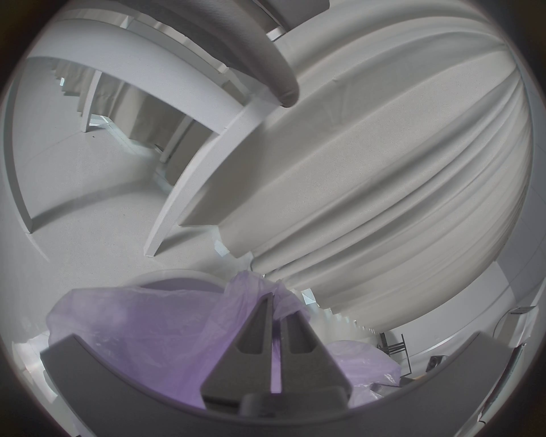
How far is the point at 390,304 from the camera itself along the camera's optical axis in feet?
2.845

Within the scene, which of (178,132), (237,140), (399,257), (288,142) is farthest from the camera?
(399,257)

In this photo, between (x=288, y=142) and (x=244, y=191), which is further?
(x=244, y=191)

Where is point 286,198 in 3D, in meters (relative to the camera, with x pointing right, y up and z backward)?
(0.037, 0.056, -0.400)

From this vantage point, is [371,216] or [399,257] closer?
[371,216]

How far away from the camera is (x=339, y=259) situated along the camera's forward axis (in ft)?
1.395

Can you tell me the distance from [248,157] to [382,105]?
36.9 centimetres

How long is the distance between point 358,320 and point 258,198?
1.471 m

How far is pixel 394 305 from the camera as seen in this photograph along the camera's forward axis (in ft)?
2.928

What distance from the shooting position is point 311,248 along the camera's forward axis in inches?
17.39

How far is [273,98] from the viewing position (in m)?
0.119

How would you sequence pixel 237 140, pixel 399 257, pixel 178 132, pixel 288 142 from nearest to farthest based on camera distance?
pixel 237 140
pixel 288 142
pixel 178 132
pixel 399 257

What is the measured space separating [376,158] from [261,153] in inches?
10.80

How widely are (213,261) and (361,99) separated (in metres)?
0.612

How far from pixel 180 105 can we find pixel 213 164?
0.249 feet

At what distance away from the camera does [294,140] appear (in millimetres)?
313

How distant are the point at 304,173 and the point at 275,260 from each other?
0.305 m

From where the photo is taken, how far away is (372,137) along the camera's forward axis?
0.289 meters

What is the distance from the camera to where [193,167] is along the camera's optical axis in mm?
163

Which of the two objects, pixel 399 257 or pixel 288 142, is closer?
pixel 288 142

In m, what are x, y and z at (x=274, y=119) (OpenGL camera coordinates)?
(0.002, 0.190, -0.248)

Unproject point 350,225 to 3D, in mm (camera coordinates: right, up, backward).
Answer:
(211, -18, -376)

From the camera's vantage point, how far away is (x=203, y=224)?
487 millimetres
